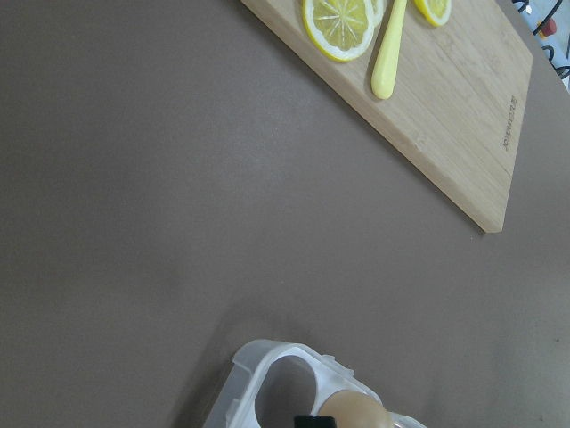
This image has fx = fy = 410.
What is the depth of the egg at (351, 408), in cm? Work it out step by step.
Actual span ≈ 3.6 cm
Edge pixels: (320, 408), (384, 408)
Apparent span = 384 - 320 = 64 px
Depth = focal length * actual span / apparent span = 410 * 3.6 / 64 = 23.1 cm
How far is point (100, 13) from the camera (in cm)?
21.8
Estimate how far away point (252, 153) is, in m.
0.265
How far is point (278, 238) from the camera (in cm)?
27.0
